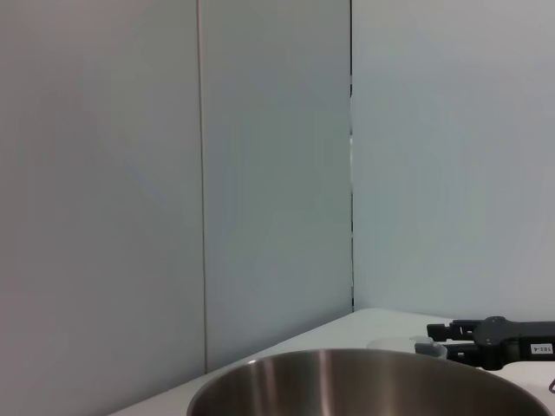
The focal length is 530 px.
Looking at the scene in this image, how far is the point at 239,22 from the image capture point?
68.5 cm

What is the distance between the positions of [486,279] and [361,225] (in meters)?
0.224

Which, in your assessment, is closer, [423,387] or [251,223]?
[423,387]

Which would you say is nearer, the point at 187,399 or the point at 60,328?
the point at 60,328

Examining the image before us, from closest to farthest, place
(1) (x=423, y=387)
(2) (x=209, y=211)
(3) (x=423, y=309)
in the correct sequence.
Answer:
1. (1) (x=423, y=387)
2. (2) (x=209, y=211)
3. (3) (x=423, y=309)

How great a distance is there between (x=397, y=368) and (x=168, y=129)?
13.84 inches

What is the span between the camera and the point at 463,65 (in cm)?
82.1

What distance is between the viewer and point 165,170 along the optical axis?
1.938ft

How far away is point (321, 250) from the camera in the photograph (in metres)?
0.869

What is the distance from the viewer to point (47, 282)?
48.2 cm

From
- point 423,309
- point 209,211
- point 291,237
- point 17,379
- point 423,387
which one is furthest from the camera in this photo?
point 423,309

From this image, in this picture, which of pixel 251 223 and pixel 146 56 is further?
pixel 251 223

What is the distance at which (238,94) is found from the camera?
689 mm

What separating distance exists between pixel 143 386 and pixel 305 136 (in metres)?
0.436

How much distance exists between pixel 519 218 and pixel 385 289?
251 millimetres

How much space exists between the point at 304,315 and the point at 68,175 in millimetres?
461

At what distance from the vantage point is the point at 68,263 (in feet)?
1.634

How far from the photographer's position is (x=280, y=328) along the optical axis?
779 millimetres

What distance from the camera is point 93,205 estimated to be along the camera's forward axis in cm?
51.8

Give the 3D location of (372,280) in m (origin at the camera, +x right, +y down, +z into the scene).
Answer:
(0.180, 0.125, 0.944)

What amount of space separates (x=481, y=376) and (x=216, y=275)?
36.2 cm

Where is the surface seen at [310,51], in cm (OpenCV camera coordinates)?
(5.9, -24.6, 82.1)

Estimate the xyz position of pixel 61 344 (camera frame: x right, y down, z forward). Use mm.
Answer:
(-196, 125, 495)
